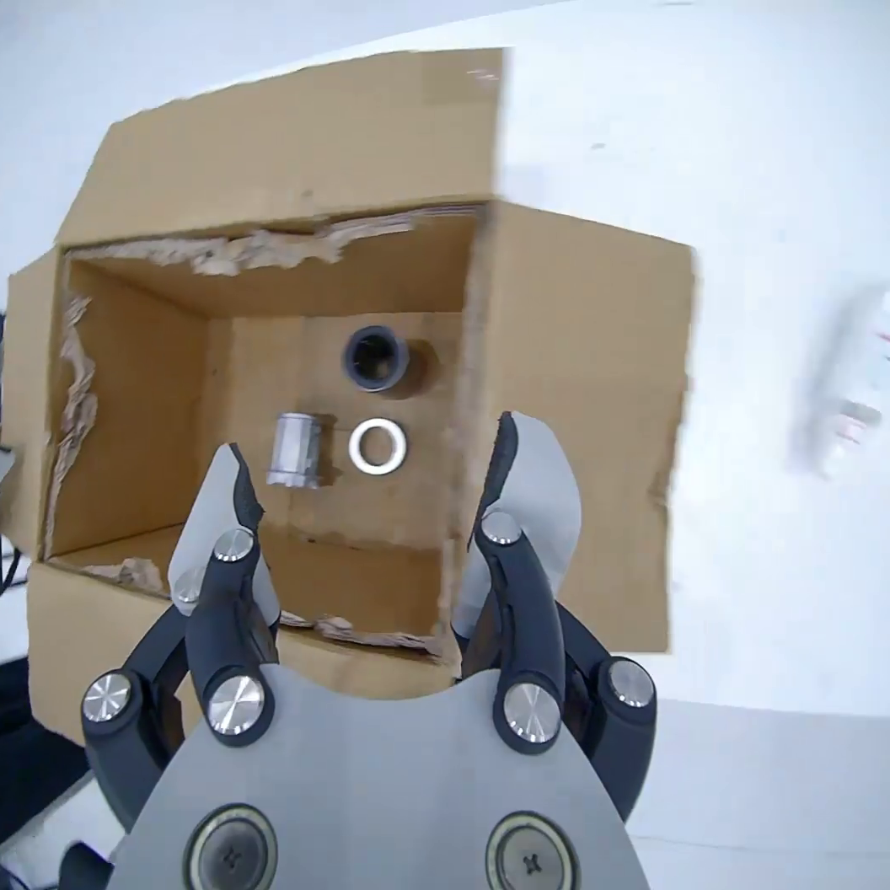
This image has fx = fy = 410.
> The box @ <236, 230> is the goal: which vertical direction on screen gets the metal cylinder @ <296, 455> there? Return JSON.
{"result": "up"}
> Is the metal cylinder narrow enough to grasp if the fingers open to 0.7 inches? Return JSON.
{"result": false}
> Identify the direction, left or right, in which the box @ <236, 230> must move to be horizontally centred in the picture. Return JSON.
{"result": "right"}
